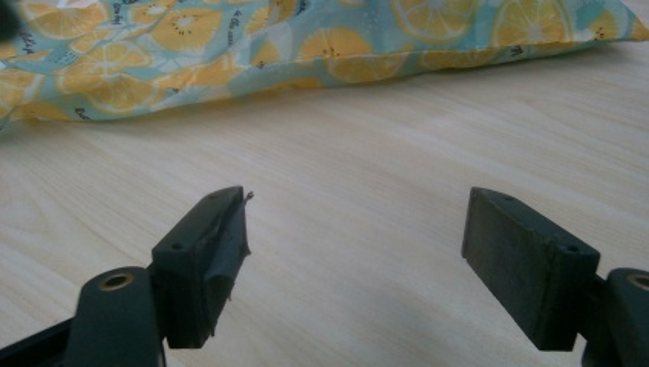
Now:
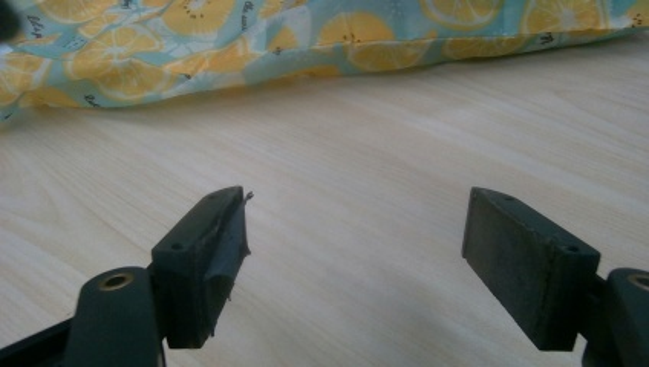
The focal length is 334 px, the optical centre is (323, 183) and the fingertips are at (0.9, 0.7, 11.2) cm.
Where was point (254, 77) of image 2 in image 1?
[239, 89]
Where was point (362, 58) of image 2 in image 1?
[341, 71]
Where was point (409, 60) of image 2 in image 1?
[387, 72]
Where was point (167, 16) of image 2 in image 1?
[156, 32]
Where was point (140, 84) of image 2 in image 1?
[129, 98]
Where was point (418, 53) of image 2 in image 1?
[395, 65]
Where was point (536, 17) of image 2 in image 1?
[505, 31]
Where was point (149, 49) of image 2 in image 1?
[138, 64]
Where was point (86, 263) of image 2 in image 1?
[74, 271]
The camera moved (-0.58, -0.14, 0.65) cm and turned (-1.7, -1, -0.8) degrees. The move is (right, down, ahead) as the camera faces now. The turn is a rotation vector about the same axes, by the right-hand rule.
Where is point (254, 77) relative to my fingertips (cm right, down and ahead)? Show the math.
In image 1: (239, 89)
Lens distortion: small
Without the rotation = (239, 89) rotated by (1.7, 1, 0.8) degrees = (246, 77)
Disparity in x = 246 − 254 = -8 px, too small to triangulate
Depth ≈ 17.1 cm
Right of the camera = (x − centre x) × depth ÷ focal length = (254 − 323) × 17.1 ÷ 334 = -3.5 cm
Down from the camera = (y − centre y) × depth ÷ focal length = (77 − 183) × 17.1 ÷ 334 = -5.4 cm
Offset = (right, down, depth) − fingertips = (-3.5, -5.4, 17.1) − (0.9, 0.7, 11.2) = (-4.4, -6.1, 5.9) cm
Would the fingertips close on that exact spot? no
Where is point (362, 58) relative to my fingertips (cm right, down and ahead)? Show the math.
In image 1: (341, 71)
Lens distortion: small
Without the rotation = (341, 71) rotated by (1.7, 1, 0.8) degrees = (349, 60)
Disparity in x = 349 − 362 = -13 px
Pixels from centre = 349 − 323 = 26 px
Depth = (focal length × move right − pixels from centre × move ahead) ÷ disparity = (334 × (-0.58) − 26 × 0.65) ÷ (-13) = (-193.72 − 16.9) ÷ (-13) = -210.62 ÷ (-13) = 16.2 cm
Right of the camera = (x − centre x) × depth ÷ focal length = (362 − 323) × 16.2 ÷ 334 = 1.9 cm
Down from the camera = (y − centre y) × depth ÷ focal length = (58 − 183) × 16.2 ÷ 334 = -6.1 cm
Offset = (right, down, depth) − fingertips = (1.9, -6.1, 16.2) − (0.9, 0.7, 11.2) = (1.0, -6.8, 5.0) cm
Would the fingertips close on that exact spot? no
